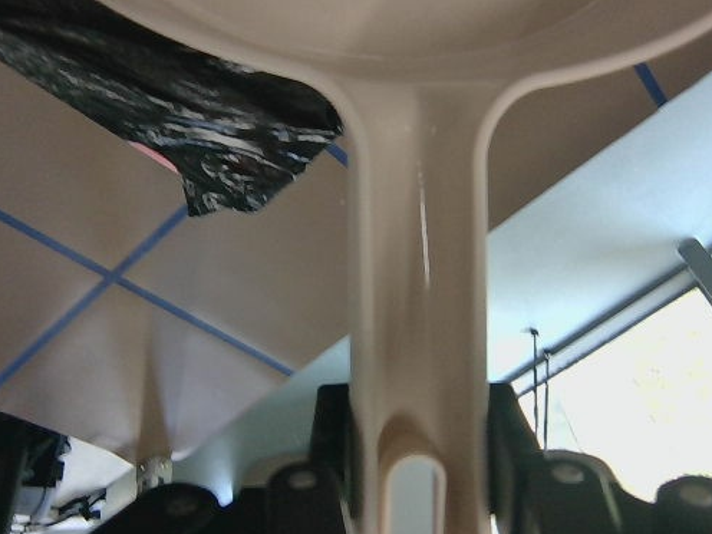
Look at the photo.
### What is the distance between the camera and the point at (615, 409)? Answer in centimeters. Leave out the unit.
209.0

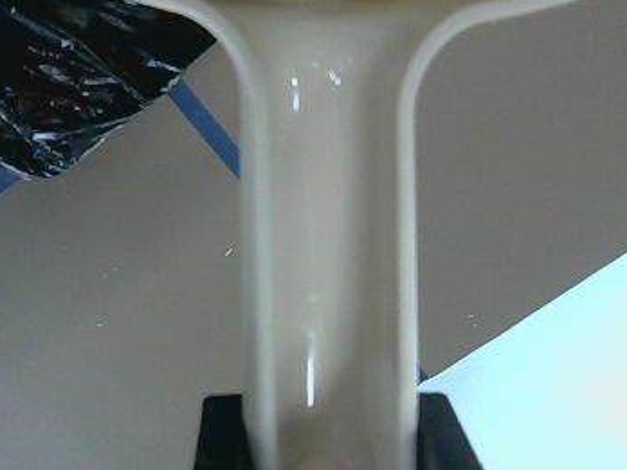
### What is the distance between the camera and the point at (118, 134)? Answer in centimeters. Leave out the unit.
38.2

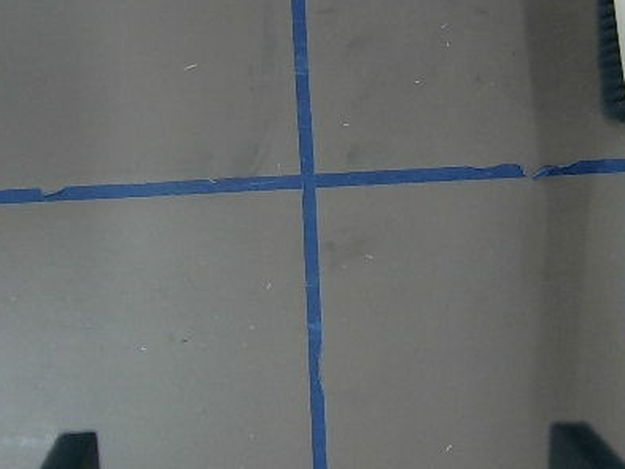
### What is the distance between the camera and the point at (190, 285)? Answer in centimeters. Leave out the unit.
52.4

